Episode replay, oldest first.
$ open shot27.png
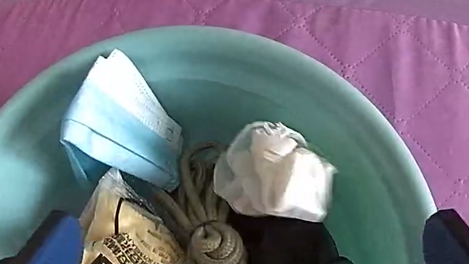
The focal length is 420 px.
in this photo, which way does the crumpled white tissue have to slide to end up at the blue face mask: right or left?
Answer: left
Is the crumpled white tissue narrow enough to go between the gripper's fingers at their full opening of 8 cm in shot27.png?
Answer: Yes.
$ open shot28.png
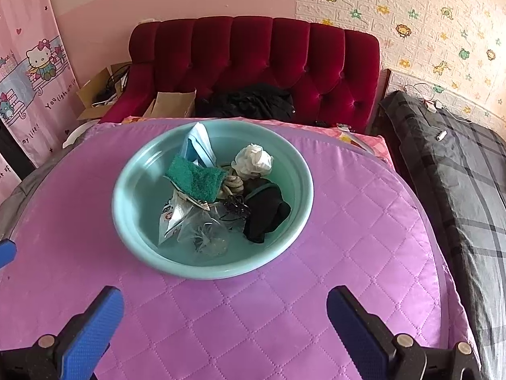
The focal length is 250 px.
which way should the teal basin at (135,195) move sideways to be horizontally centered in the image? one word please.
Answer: right
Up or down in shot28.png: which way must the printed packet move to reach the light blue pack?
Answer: up
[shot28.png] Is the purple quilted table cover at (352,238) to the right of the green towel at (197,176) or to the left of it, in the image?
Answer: right
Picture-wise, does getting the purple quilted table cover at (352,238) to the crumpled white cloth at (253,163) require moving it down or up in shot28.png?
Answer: up
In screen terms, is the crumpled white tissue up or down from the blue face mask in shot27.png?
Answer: down
